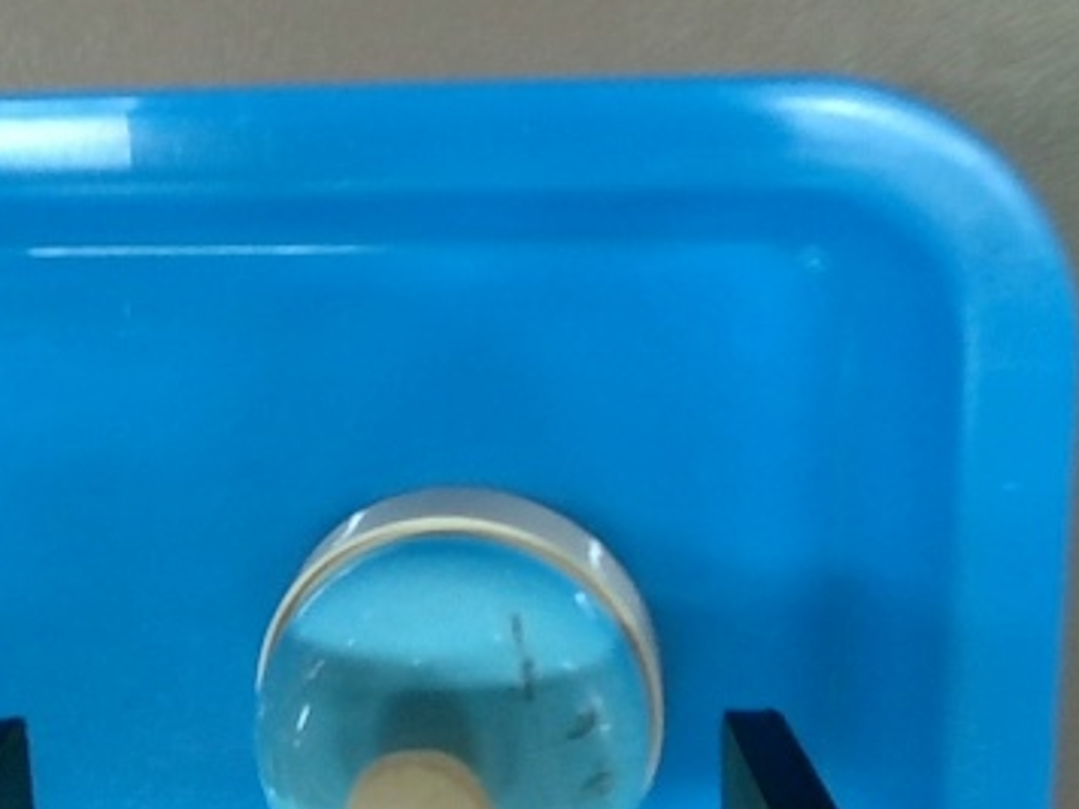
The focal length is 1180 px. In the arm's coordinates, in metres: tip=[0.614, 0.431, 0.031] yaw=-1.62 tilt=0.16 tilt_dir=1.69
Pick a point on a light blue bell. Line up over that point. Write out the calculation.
Light blue bell: at (453, 704)
Going straight down, the gripper lands at: (375, 734)
Gap right in the image ≈ 0.013 m
Gap up in the image ≈ 0.008 m
Image right, in the arm's axes = (cos(yaw), sin(yaw)) = (cos(-1.62), sin(-1.62)) = (-0.049, -0.999)
Image up, in the arm's axes = (-sin(yaw), cos(yaw)) = (0.999, -0.049)
Move = gap right × image right + gap up × image up = 0.013 × (-0.049, -0.999) + 0.008 × (0.999, -0.049) = (0.007, -0.013) m
Target = tip + move = (0.614, 0.431) + (0.007, -0.013) = (0.621, 0.418) m
Length of the move = √(0.007² + (-0.013)²) = 0.015 m
Already lined up (within 0.02 m)? 0.015 < 0.02, so yes
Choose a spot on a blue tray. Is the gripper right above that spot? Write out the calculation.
Blue tray: at (383, 183)
Going straight down, the gripper lands at: (375, 734)
Gap right in the image ≈ 0.003 m
Gap up in the image ≈ 0.077 m
Image right, in the arm's axes = (cos(yaw), sin(yaw)) = (cos(-1.62), sin(-1.62)) = (-0.049, -0.999)
Image up, in the arm's axes = (-sin(yaw), cos(yaw)) = (0.999, -0.049)
Move = gap right × image right + gap up × image up = 0.003 × (-0.049, -0.999) + 0.077 × (0.999, -0.049) = (0.077, -0.007) m
Target = tip + move = (0.614, 0.431) + (0.077, -0.007) = (0.691, 0.424) m
Length of the move = √(0.077² + (-0.007)²) = 0.077 m
Lined up (within 0.02 m)? 0.077 ≥ 0.02, so no
